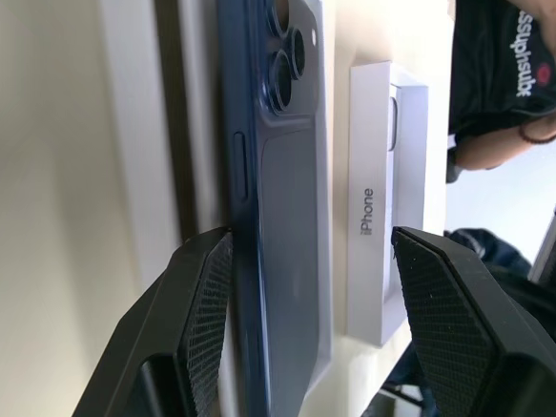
What's the camera's distance to the surface at (197, 267) in mm? Roughly is fine. Answer in a sentence.
Answer: In camera coordinates, the surface at (197, 267) has a depth of 76 millimetres.
What distance separates the surface at (522, 41) from the camera in mm? Roughly is fine. Answer in a sentence.
Answer: The estimated depth of the surface at (522, 41) from the camera is 775 millimetres.
Tell me how far into the scene the surface at (369, 168) sits, measured from the camera. (Unit: mm) Roughly is fine. Answer in a sentence.
Answer: The camera is separated from the surface at (369, 168) by 241 millimetres.
How far does the surface at (522, 41) sit from the surface at (369, 168) in mm? Roughly is fine. Answer in a sentence.
Answer: The distance of the surface at (369, 168) from the surface at (522, 41) is about 774 millimetres.
Judging from the image, how far is the surface at (422, 210) from the surface at (197, 267) in mm? Roughly is fine. Answer in a sentence.
Answer: Between the surface at (422, 210) and the surface at (197, 267), the distance is 290 millimetres.
Which is nearer in depth, the surface at (358, 28) or the surface at (220, 110)? Answer in a sentence.
Answer: Between the surface at (358, 28) and the surface at (220, 110), the one that comes first in depth is the surface at (220, 110).
Estimate the distance from the camera to the surface at (422, 210). (Unit: mm) Roughly is fine. Tell me briefly.
Answer: The surface at (422, 210) sits 328 millimetres from the camera.
Find the distance between the surface at (261, 93) and the camera. (Unit: mm) Roughly is fine. Answer in a sentence.
Answer: In this image, the depth of the surface at (261, 93) is roughly 97 millimetres.
